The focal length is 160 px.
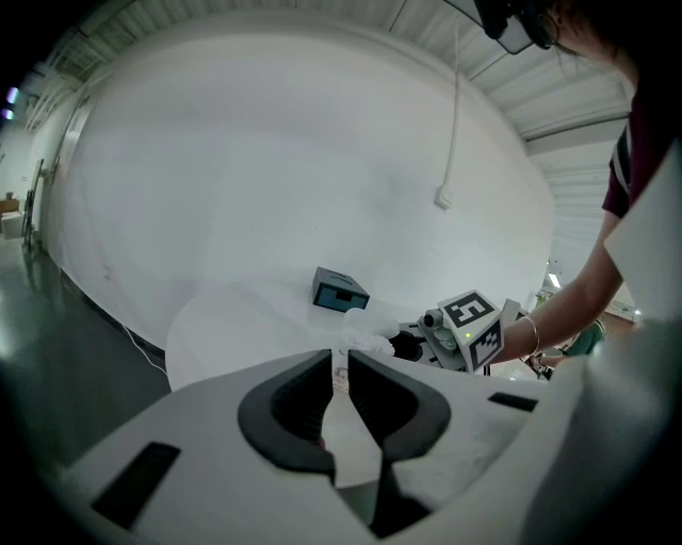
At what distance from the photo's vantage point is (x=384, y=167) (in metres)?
0.630

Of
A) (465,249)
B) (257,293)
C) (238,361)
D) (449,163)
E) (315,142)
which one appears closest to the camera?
(238,361)

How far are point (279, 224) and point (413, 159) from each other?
27.40 inches

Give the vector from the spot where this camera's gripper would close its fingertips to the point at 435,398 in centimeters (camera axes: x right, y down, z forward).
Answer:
(2.6, -0.7, -6.5)

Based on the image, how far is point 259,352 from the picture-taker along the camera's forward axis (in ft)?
0.669

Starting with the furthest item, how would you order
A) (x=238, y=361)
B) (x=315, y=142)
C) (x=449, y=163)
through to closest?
(x=449, y=163)
(x=315, y=142)
(x=238, y=361)

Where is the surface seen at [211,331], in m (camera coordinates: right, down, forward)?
(-0.196, 0.090, 0.197)

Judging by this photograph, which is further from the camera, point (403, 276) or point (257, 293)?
point (403, 276)

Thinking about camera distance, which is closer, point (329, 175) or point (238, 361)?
point (238, 361)

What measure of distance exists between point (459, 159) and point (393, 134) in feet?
1.452

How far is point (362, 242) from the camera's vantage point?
2.229 ft

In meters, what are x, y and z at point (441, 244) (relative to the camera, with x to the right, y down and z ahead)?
(0.527, -0.147, 0.759)

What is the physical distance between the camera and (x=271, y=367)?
7.7cm

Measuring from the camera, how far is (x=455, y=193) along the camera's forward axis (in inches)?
28.33

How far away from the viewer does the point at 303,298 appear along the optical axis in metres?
0.456

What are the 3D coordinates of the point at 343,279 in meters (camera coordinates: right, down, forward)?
(0.009, 0.026, 0.575)

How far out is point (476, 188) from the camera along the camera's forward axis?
2.435ft

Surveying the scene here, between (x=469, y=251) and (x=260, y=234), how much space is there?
3.639 ft

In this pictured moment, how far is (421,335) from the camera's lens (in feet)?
0.689

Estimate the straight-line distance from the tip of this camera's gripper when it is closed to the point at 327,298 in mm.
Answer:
332

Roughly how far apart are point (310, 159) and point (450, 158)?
2.467 ft

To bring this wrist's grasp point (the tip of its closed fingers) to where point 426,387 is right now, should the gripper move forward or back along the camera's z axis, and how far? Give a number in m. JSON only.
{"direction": "back", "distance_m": 0.057}

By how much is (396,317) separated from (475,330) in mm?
460

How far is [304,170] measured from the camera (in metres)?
0.578

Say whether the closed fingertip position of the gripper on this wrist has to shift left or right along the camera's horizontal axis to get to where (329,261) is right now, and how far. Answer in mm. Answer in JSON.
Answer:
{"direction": "left", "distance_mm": 56}

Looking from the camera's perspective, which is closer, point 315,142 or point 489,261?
point 315,142

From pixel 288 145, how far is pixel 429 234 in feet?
2.514
